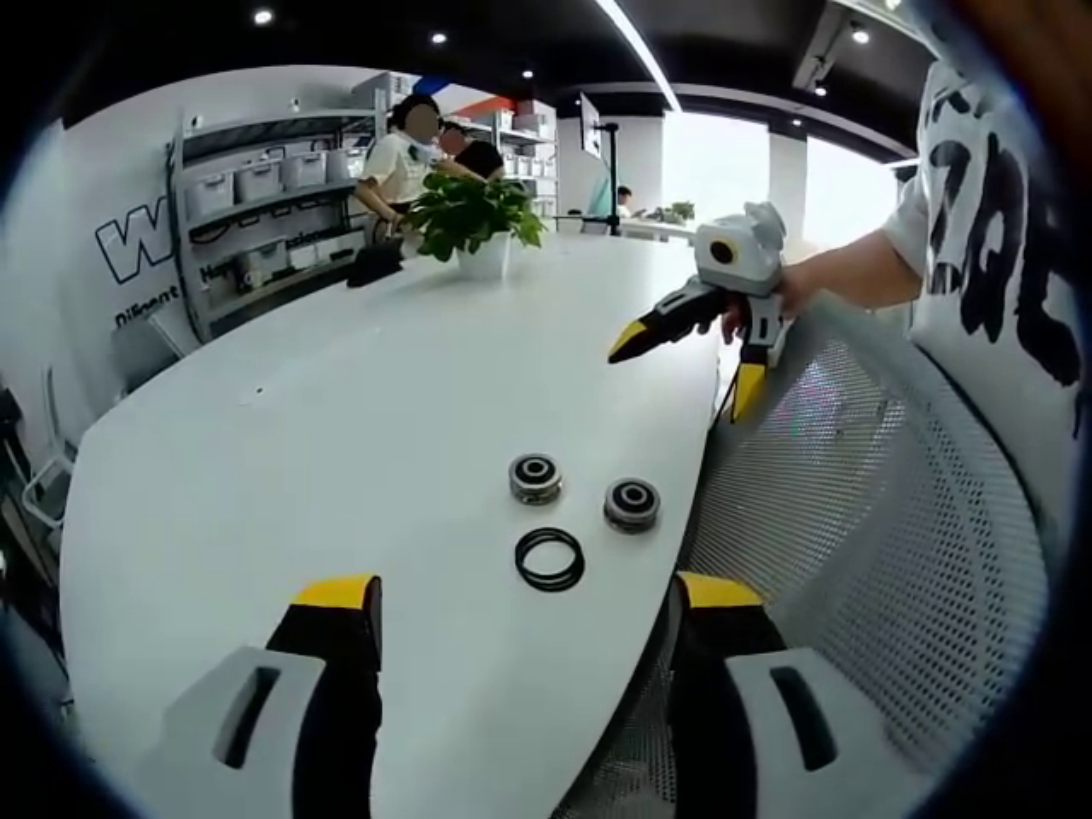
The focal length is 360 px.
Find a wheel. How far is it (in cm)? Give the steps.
Pixel: (538, 480)
Opposite edges: (509, 479), (562, 479)
Size in pixels = 562 − 509 = 53 px
True size ≈ 4.1 cm
Depth = focal length × true size / size in pixels = 360 × 4.1 / 53 = 27.8 cm
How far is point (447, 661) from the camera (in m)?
0.173
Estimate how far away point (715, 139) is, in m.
3.348
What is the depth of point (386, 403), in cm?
40.9
